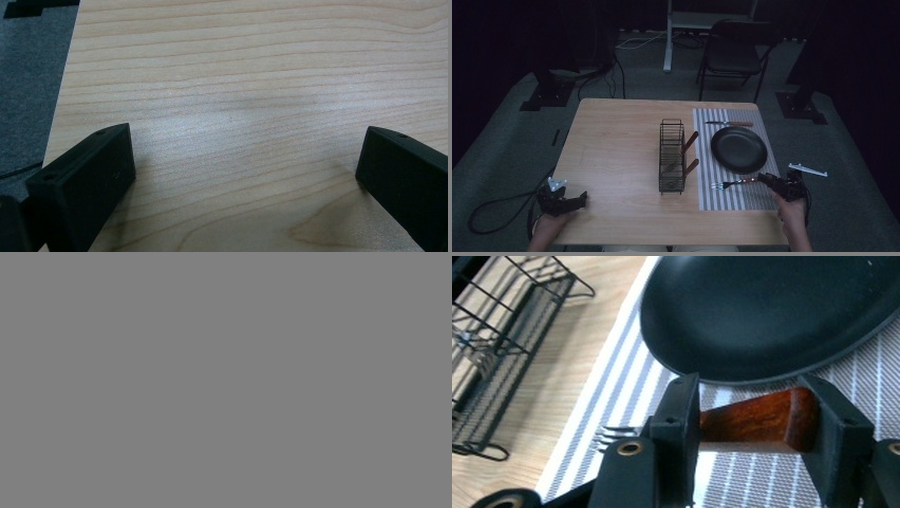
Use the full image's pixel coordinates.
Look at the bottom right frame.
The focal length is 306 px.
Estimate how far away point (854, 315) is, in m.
0.181
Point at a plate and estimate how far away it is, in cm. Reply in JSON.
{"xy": [792, 296], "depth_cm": 21.6}
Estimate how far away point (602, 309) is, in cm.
33.7
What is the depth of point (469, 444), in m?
0.266
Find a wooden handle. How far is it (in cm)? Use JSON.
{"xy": [751, 421], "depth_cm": 9.3}
